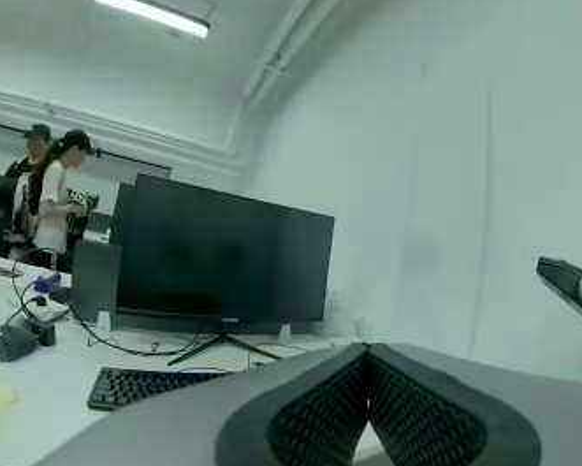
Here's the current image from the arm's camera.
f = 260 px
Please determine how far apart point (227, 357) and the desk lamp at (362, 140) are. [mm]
No desk lamp in this image.

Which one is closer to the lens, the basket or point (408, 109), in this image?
Not in frame.

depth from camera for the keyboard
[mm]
522mm.

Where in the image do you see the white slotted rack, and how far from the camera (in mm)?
Not in this picture.

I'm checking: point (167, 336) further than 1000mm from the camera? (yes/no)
No.

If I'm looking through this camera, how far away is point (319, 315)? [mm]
875mm.

